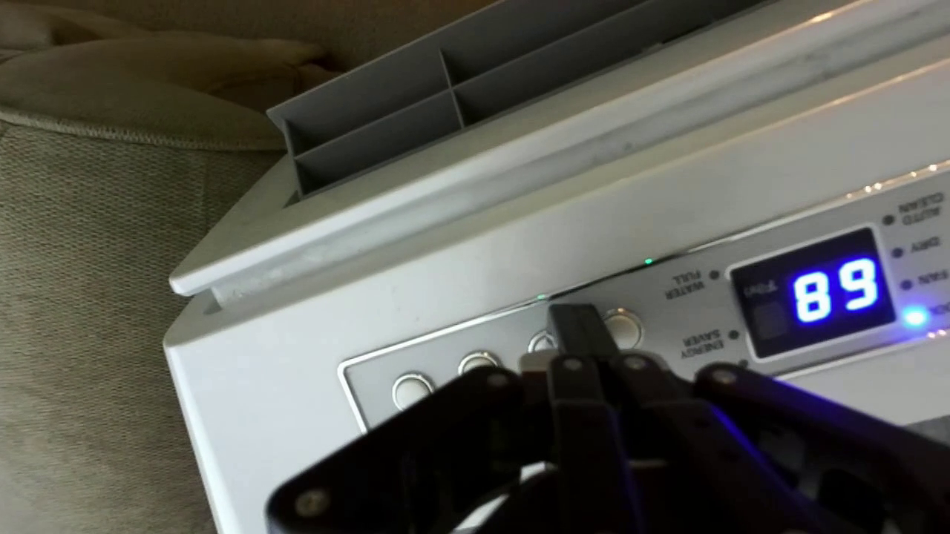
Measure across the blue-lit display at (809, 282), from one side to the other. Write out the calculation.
Physical span ≈ 3.0 cm
Opposite edges: (799, 248), (827, 340)
Span in pixels = √((827 - 799)² + (340 - 248)²) = 96 px
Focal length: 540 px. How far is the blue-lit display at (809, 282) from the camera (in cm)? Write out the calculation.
Depth = focal length × physical span / span in pixels = 540 × 3.0 / 96 = 16.9 cm
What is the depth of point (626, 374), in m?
0.12
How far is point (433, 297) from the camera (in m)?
0.19
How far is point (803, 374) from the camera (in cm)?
17.2
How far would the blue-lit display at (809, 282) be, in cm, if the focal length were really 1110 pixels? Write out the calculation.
Depth = focal length × physical span / span in pixels = 1110 × 3.0 / 96 = 34.7 cm
